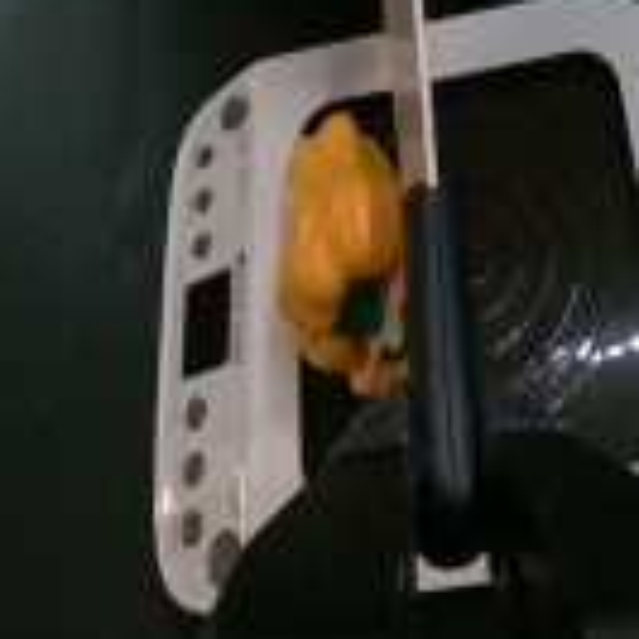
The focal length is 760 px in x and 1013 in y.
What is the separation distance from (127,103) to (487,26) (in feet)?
0.524

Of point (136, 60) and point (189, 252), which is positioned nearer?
point (189, 252)

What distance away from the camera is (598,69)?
254 mm

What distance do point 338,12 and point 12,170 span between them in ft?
0.490

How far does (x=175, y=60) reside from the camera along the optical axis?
34.0 centimetres

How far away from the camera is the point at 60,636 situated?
26.0 centimetres

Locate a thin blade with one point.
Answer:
[410, 45]

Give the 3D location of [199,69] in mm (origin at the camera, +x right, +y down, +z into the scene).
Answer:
(-51, -81, 334)

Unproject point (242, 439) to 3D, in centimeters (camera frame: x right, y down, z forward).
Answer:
(-2.3, 2.8, 24.1)

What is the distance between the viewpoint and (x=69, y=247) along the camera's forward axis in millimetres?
317

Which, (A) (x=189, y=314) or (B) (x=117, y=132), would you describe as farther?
(B) (x=117, y=132)

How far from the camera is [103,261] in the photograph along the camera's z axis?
0.311m

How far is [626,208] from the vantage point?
0.774 ft

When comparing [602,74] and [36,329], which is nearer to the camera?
[602,74]

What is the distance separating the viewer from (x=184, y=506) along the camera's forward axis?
0.245 meters

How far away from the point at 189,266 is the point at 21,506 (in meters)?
0.087

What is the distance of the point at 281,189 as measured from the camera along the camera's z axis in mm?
266

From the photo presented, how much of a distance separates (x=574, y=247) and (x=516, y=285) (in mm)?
21
